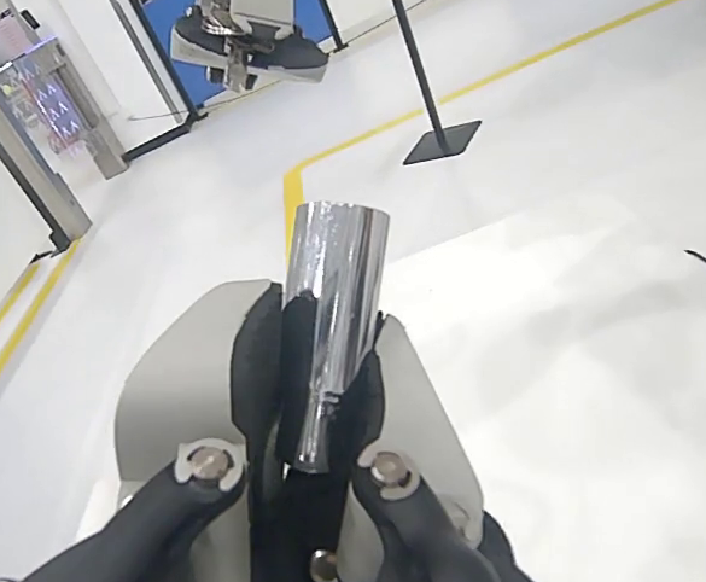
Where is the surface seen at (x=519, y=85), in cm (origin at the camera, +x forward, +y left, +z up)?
(288.1, -77.0, 95.9)

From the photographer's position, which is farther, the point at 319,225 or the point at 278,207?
the point at 278,207

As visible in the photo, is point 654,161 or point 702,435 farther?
point 654,161

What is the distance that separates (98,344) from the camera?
235.6cm

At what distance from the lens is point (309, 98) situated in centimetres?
424.7

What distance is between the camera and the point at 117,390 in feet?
6.531

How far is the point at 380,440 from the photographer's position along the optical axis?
98mm

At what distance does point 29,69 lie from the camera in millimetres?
4321

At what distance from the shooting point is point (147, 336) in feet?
7.355

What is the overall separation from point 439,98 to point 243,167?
1236 mm

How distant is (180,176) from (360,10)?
230.5 cm

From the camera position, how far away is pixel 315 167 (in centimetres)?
307.2

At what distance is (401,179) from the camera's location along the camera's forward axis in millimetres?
2533

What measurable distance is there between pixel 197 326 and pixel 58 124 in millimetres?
5229

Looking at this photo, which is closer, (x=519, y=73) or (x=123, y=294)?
(x=123, y=294)

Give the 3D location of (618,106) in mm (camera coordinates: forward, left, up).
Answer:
(2328, -982, 683)

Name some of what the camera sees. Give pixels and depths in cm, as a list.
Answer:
- chrome cylinder (336,315): 10.5 cm

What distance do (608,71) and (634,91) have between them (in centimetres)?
28.2
